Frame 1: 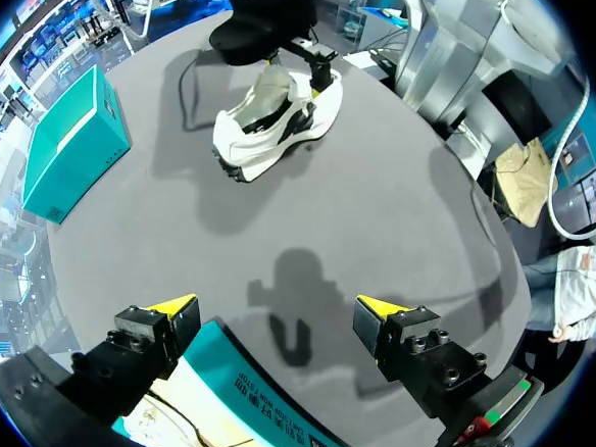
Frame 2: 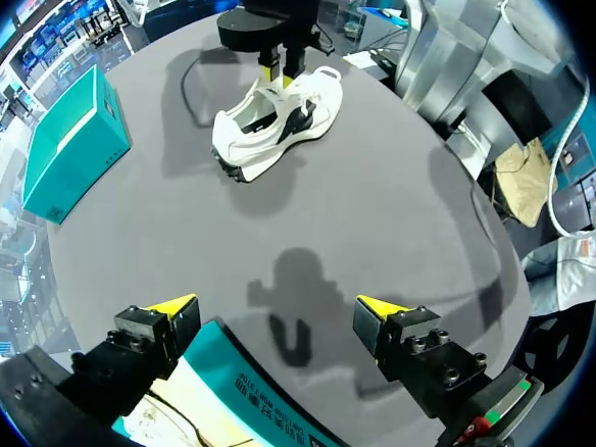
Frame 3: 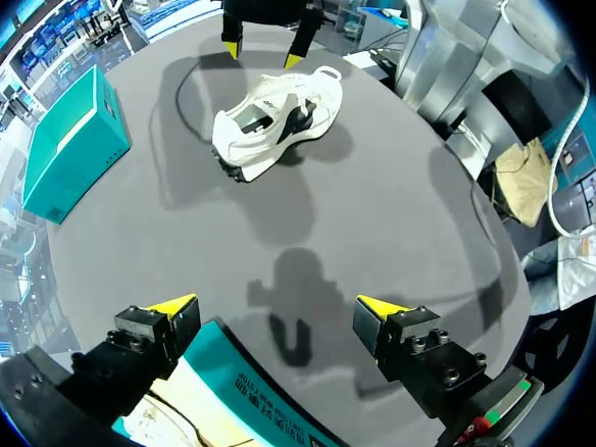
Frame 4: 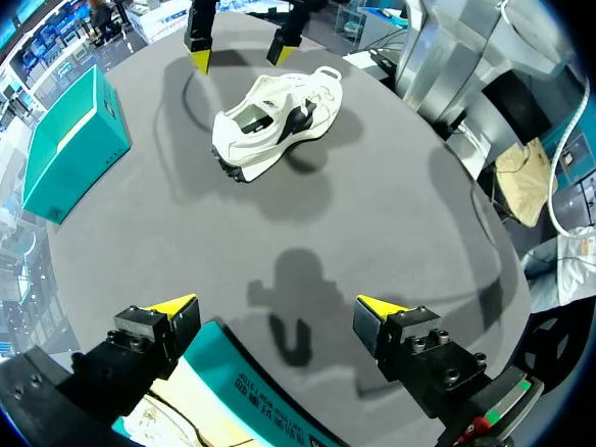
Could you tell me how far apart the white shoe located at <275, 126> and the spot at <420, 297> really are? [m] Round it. 0.37 m
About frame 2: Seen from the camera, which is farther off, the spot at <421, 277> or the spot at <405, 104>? the spot at <405, 104>
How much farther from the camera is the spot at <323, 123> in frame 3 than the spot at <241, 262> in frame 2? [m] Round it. 0.05 m
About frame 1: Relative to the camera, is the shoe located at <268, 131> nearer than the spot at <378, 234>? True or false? true
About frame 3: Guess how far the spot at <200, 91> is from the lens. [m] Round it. 0.41 m
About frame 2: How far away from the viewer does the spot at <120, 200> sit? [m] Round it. 0.32 m
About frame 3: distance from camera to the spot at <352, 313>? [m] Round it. 0.31 m
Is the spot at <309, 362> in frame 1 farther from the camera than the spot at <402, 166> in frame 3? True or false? false
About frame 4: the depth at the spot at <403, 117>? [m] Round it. 0.42 m
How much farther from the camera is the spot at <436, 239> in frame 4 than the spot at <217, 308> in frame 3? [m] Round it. 0.05 m
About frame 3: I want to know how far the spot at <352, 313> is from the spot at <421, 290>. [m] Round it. 0.14 m
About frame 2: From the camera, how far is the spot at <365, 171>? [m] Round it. 0.37 m
